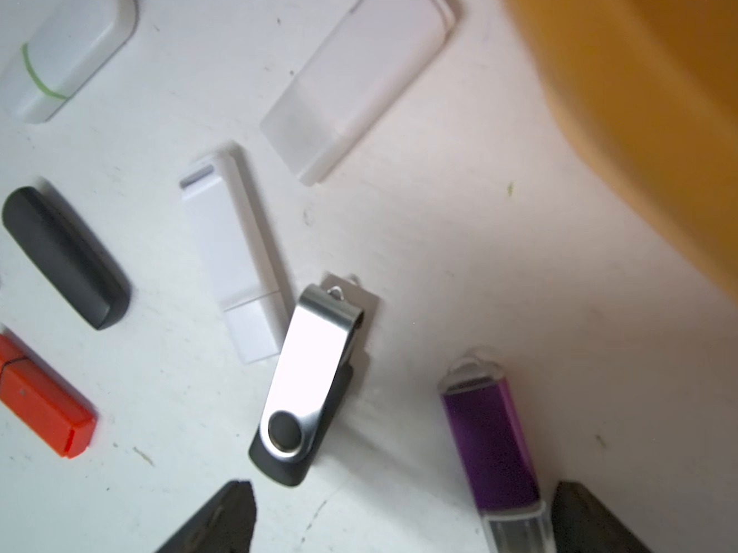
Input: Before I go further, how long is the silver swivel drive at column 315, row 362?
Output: About 2.2 inches, I think.
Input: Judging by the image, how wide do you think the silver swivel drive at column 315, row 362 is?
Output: 0.8 inches wide.
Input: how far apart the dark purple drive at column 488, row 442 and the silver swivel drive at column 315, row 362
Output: About 1.9 inches apart.
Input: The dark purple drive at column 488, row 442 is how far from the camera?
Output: Roughly 3.7 inches.
